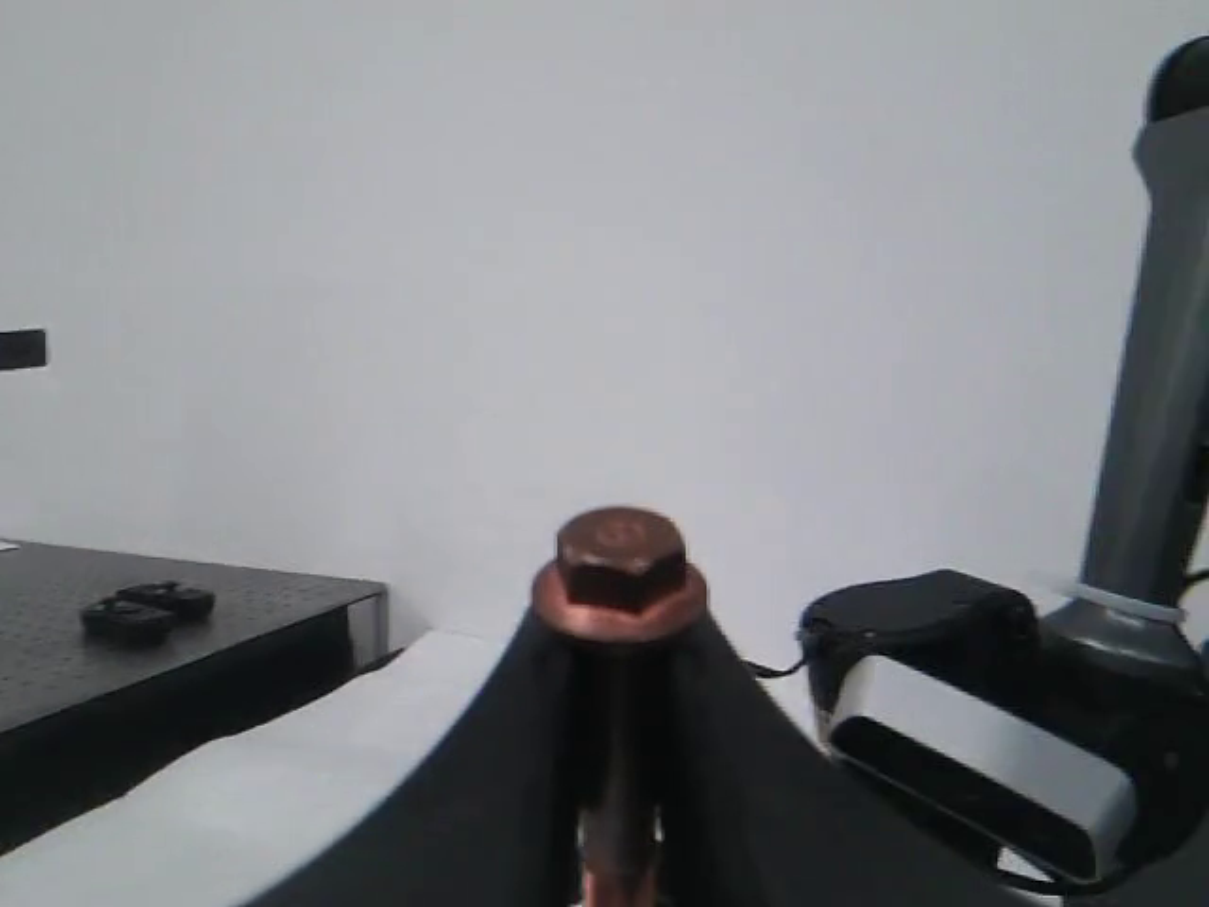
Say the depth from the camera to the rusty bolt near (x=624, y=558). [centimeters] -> 9.4
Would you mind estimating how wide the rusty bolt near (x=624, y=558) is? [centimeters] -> 1.4
